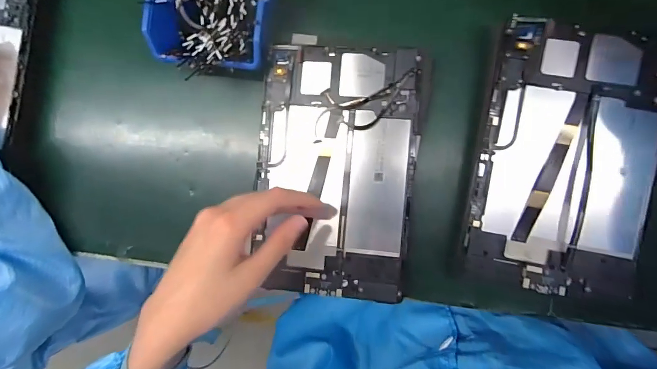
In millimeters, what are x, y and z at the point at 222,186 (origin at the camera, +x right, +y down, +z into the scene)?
(-114, 2, 382)

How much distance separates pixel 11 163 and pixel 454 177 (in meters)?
0.475

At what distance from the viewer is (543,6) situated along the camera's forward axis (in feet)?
1.176

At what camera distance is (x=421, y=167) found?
14.50 inches

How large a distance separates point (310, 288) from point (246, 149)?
161mm

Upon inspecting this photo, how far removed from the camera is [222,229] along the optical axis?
0.224 meters

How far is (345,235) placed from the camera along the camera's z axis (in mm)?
346

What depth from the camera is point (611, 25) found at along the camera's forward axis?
32.6 centimetres

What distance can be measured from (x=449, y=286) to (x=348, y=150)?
166 mm

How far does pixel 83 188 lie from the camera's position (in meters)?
0.408

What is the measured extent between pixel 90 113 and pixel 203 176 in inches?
6.19

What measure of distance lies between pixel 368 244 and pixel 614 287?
0.218 meters

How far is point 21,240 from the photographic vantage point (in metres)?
0.366

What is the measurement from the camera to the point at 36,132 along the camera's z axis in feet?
1.310

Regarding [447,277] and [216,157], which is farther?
[216,157]

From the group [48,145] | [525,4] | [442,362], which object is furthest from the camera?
[48,145]

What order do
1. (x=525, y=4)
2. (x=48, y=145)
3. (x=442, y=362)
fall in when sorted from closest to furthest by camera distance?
1. (x=442, y=362)
2. (x=525, y=4)
3. (x=48, y=145)

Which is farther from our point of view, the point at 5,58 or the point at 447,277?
the point at 5,58

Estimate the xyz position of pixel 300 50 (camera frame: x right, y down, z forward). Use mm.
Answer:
(-27, -131, 346)

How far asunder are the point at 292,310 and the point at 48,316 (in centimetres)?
26.4

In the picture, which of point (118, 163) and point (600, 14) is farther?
point (118, 163)

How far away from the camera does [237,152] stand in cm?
38.3

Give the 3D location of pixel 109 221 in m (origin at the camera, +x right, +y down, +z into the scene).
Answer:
(-0.249, 0.042, 0.403)
